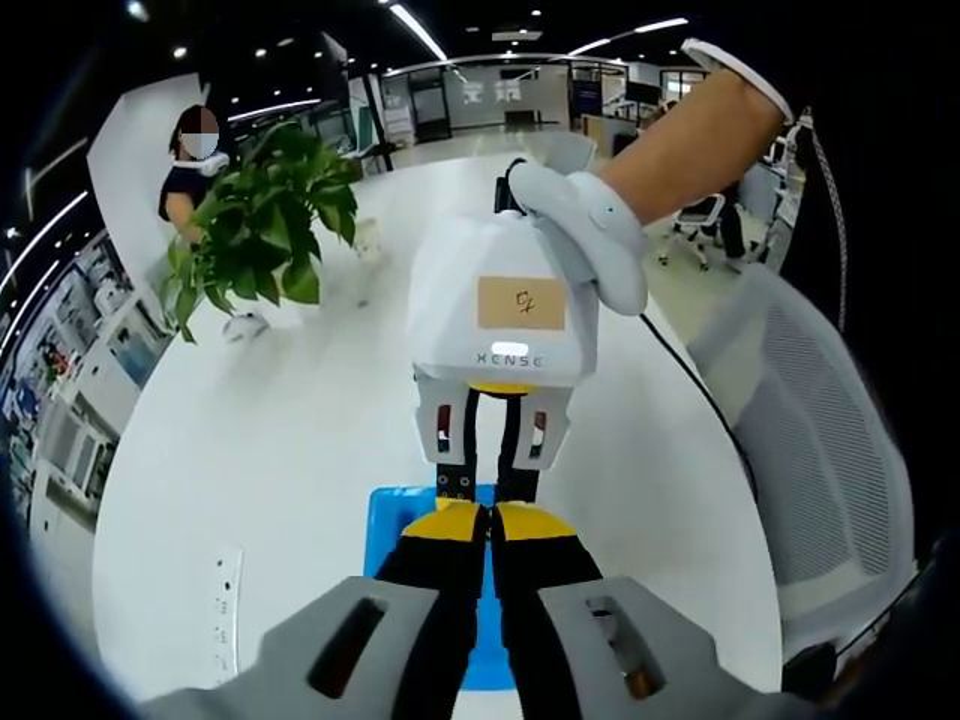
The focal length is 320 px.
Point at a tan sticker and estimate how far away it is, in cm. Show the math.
Pixel: (512, 303)
Opposite edges: (477, 303), (564, 303)
Span in the image = 564 - 477 = 87 px
Actual span ≈ 2.5 cm
Distance from the camera = focal length * actual span / span in the image = 320 * 2.5 / 87 = 9.2 cm
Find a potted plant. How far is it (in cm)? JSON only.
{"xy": [258, 248], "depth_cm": 33.2}
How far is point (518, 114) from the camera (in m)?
4.61
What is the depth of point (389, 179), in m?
1.19
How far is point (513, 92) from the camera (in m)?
4.24
